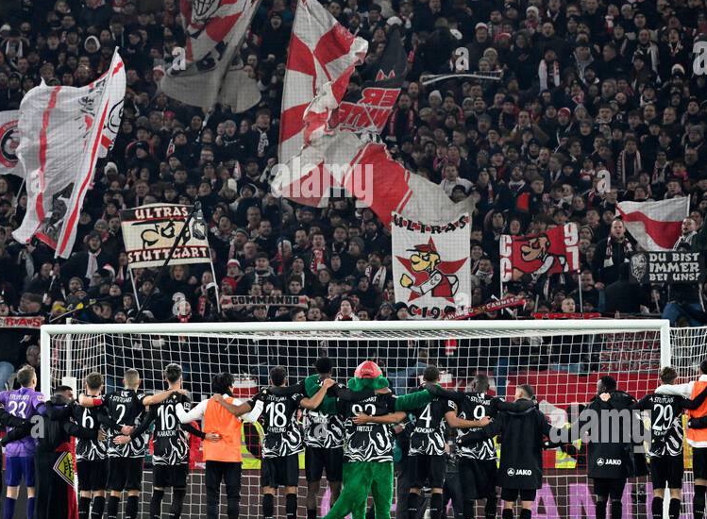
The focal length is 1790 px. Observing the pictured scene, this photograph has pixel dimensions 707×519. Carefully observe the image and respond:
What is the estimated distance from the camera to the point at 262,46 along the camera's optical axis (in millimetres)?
28001

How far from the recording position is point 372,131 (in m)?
26.3

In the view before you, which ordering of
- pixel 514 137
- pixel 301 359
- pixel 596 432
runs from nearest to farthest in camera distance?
pixel 596 432 < pixel 301 359 < pixel 514 137

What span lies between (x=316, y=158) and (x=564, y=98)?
3826 mm

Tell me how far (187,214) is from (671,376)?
872 centimetres

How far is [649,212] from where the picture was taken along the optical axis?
24615 millimetres

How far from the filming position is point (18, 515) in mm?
19509

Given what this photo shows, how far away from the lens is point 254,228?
24976 millimetres

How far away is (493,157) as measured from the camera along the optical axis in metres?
25.7

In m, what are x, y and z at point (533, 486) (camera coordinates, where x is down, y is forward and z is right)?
(2.19, 17.42, 1.74)

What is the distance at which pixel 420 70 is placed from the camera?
89.5ft

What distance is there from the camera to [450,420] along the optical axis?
1735 centimetres

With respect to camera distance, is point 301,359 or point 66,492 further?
point 301,359

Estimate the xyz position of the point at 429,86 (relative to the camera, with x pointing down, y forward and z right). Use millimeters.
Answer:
(-2622, 27137, 1157)

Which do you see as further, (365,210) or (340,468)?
(365,210)

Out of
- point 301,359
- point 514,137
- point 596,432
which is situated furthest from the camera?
point 514,137

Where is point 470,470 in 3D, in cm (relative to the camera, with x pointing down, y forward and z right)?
(209, 1783, 116)

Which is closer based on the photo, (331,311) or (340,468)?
(340,468)

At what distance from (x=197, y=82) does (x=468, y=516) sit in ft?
39.0

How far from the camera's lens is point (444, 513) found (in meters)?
18.0

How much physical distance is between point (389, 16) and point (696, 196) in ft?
19.0

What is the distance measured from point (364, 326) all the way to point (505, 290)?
541cm

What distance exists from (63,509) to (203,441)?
2086mm
